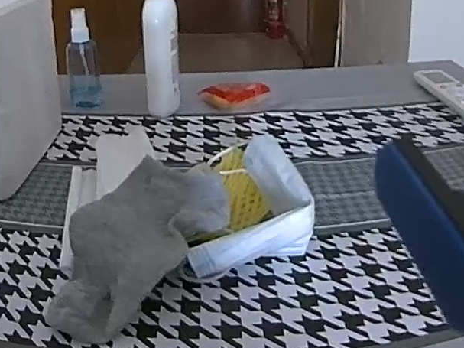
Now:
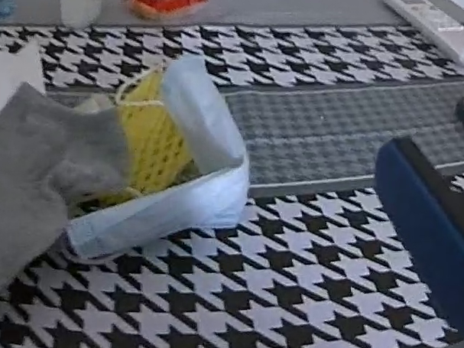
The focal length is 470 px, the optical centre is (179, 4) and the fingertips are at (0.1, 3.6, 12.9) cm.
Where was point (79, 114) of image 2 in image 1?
[191, 177]
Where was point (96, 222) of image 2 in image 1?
[209, 249]
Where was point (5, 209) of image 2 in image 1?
[144, 242]
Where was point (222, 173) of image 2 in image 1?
[296, 211]
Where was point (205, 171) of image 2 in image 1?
[283, 211]
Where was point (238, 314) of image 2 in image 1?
[309, 309]
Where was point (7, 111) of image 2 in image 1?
[134, 176]
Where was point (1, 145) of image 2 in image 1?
[134, 200]
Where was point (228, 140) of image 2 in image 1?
[299, 190]
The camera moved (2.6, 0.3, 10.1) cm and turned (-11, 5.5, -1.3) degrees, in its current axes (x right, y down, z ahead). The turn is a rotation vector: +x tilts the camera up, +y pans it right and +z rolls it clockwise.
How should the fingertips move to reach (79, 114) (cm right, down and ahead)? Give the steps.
In image 1: (191, 177)
Lens distortion: too large to triangulate
Depth by eye ≈ 22.9 cm
Right of the camera ≈ -5.1 cm
Down from the camera ≈ 5.5 cm
From the fingertips = (right, down, depth) − fingertips = (-5.1, 5.5, 22.9) − (0.1, 3.6, 12.9) = (-5.2, 1.9, 10.0) cm
Is that point where the fingertips would close? no
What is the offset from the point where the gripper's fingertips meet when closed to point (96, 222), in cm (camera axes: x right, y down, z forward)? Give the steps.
In image 1: (209, 249)
Lens distortion: too large to triangulate
Depth by eye ≈ 19.3 cm
Right of the camera ≈ -3.7 cm
Down from the camera ≈ 9.8 cm
From the fingertips = (right, down, depth) − fingertips = (-3.7, 9.8, 19.3) − (0.1, 3.6, 12.9) = (-3.8, 6.2, 6.4) cm
Is that point where the fingertips would close? no
